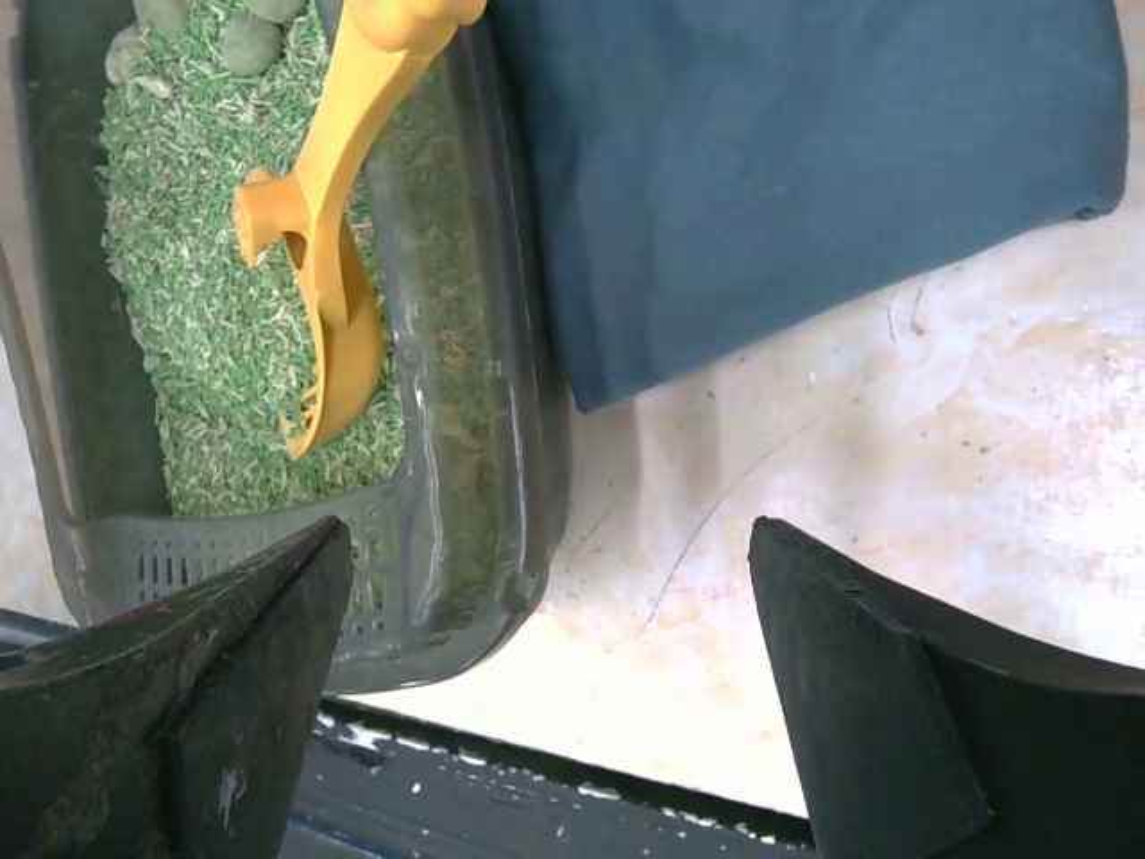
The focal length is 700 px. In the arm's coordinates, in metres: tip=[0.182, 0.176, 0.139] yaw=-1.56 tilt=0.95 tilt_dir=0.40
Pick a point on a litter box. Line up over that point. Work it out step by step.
Litter box: pixel (458, 535)
Going straight down, the gripper lands at: (717, 483)
Error right in the image ≈ -0.056 m
Error up in the image ≈ -0.012 m
Image right, in the arm's axes = (cos(yaw), sin(yaw)) = (cos(-1.56), sin(-1.56)) = (0.011, -1.000)
Image up, in the arm's axes = (-sin(yaw), cos(yaw)) = (1.000, 0.011)
Move = error right × image right + error up × image up = -0.056 × (0.011, -1.000) + (-0.012) × (1.000, 0.011) = (-0.013, 0.056) m
New position = tip + move = (0.182, 0.176) + (-0.013, 0.056) = (0.169, 0.232) m
Length of the move = √((-0.013)² + 0.056²) = 0.057 m
Lined up already (within 0.02 m)? 0.057 ≥ 0.02, so no
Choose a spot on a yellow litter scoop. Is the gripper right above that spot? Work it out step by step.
Yellow litter scoop: pixel (387, 43)
Going straight down, the gripper lands at: (717, 483)
Error right in the image ≈ -0.046 m
Error up in the image ≈ 0.113 m
Image right, in the arm's axes = (cos(yaw), sin(yaw)) = (cos(-1.56), sin(-1.56)) = (0.011, -1.000)
Image up, in the arm's axes = (-sin(yaw), cos(yaw)) = (1.000, 0.011)
Move = error right × image right + error up × image up = -0.046 × (0.011, -1.000) + 0.113 × (1.000, 0.011) = (0.112, 0.047) m
New position = tip + move = (0.182, 0.176) + (0.112, 0.047) = (0.294, 0.223) m
Length of the move = √(0.112² + 0.047²) = 0.121 m
Lined up (within 0.02 m)? 0.121 ≥ 0.02, so no
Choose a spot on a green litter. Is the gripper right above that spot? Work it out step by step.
Green litter: pixel (220, 330)
Going straight down, the gripper lands at: (717, 483)
Error right in the image ≈ -0.230 m
Error up in the image ≈ 0.064 m
Image right, in the arm's axes = (cos(yaw), sin(yaw)) = (cos(-1.56), sin(-1.56)) = (0.011, -1.000)
Image up, in the arm's axes = (-sin(yaw), cos(yaw)) = (1.000, 0.011)
Move = error right × image right + error up × image up = -0.230 × (0.011, -1.000) + 0.064 × (1.000, 0.011) = (0.061, 0.231) m
New position = tip + move = (0.182, 0.176) + (0.061, 0.231) = (0.243, 0.407) m
Length of the move = √(0.061² + 0.231²) = 0.239 m
Lined up (within 0.02 m)? 0.239 ≥ 0.02, so no
